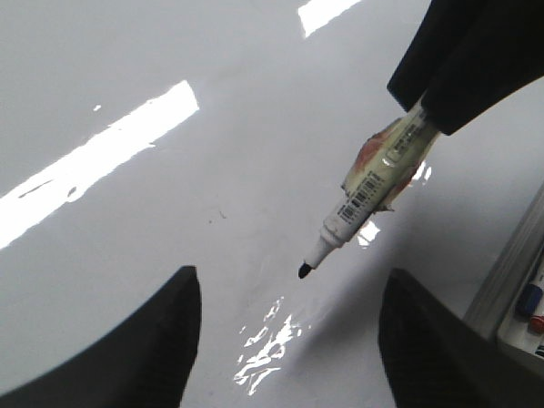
[request] What translation of the gripper, in its own frame, lands the fingertips on the pen at pixel (388, 159)?
[reply] Right by 4.0 cm, up by 1.4 cm, forward by 7.0 cm.
[request] Is the marker at pixel (532, 293) beyond where the jaws end up after a 50 cm advance along their pointing direction? Write 1 for yes and 0 for no.
[reply] 0
[request] Where's the marker at pixel (532, 293) relative to the claw, left or right?
[reply] Right.
